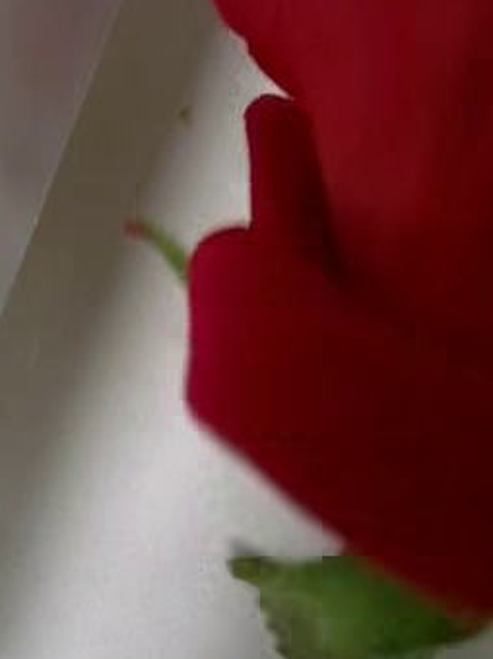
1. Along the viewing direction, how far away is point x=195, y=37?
9.5 centimetres.
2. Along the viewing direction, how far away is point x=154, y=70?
9.6 centimetres.
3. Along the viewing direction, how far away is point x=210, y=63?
9.5 centimetres.
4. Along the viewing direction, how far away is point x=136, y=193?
9.7 centimetres.
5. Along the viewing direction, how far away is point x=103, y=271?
9.9 centimetres.
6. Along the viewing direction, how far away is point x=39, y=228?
10.0 centimetres.
